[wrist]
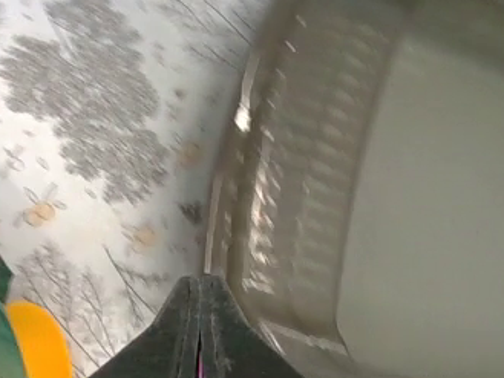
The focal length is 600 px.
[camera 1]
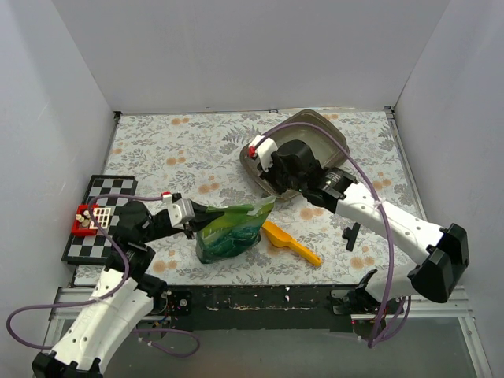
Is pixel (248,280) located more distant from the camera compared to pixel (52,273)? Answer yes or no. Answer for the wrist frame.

no

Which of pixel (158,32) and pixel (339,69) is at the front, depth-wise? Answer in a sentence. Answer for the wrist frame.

It looks like pixel (339,69) is nearer.

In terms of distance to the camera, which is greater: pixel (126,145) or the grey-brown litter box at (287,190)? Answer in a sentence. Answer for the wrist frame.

I'd go with pixel (126,145).

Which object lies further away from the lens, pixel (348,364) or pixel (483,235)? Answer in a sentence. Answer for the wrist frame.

That's pixel (483,235).

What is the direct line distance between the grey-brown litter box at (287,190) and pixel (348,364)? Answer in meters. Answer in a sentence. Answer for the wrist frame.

I'd say 0.091 meters.

